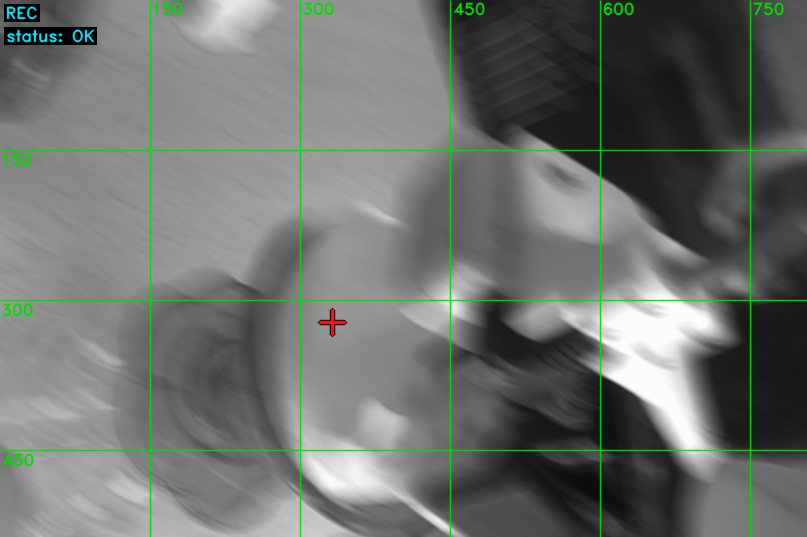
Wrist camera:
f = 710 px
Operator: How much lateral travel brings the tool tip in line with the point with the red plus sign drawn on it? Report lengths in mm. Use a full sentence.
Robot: The off-center distance of the point with the red plus sign drawn on it from the gripper centerline is 7 millimetres left.
